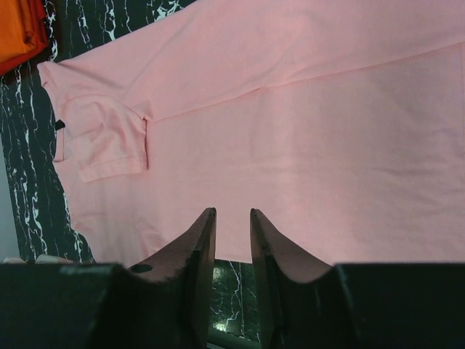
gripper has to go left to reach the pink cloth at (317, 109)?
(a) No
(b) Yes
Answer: a
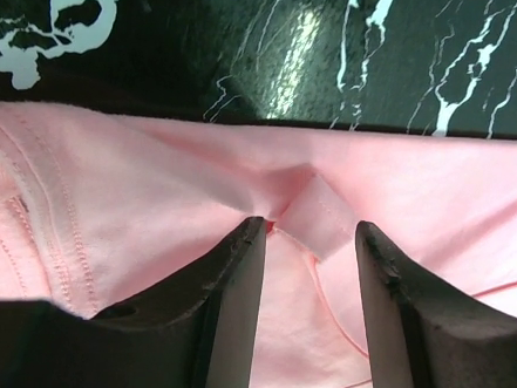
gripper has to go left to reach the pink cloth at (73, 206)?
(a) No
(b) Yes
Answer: b
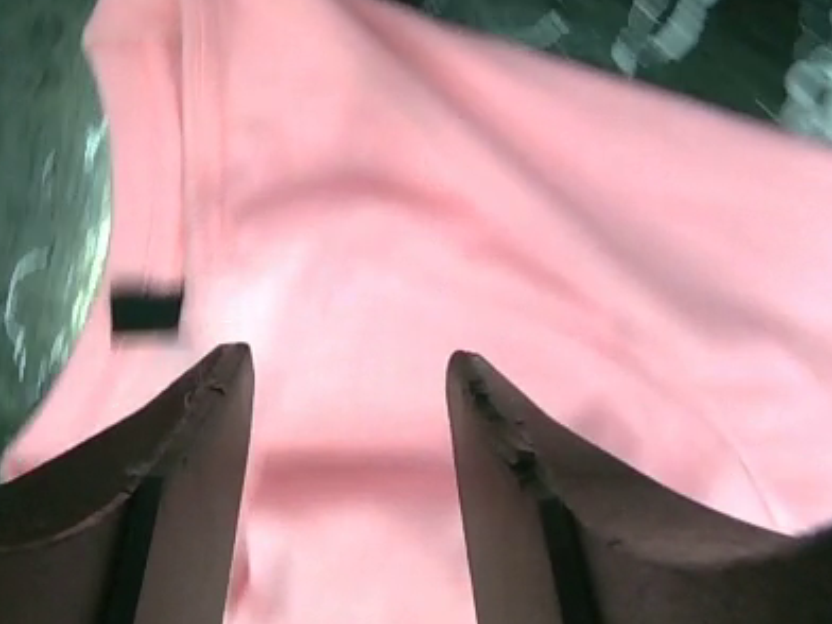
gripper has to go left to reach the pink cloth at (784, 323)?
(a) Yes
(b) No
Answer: b
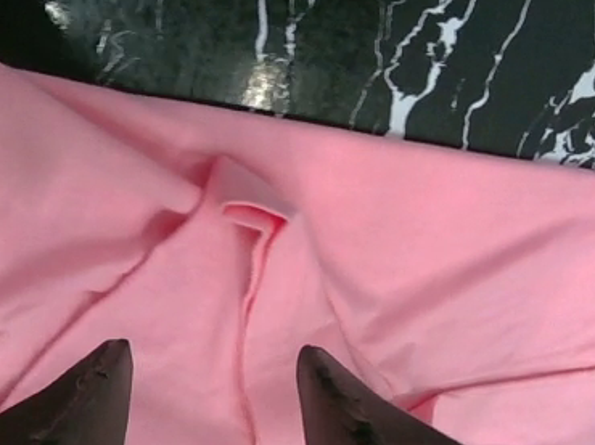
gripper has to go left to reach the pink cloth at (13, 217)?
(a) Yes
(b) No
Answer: a
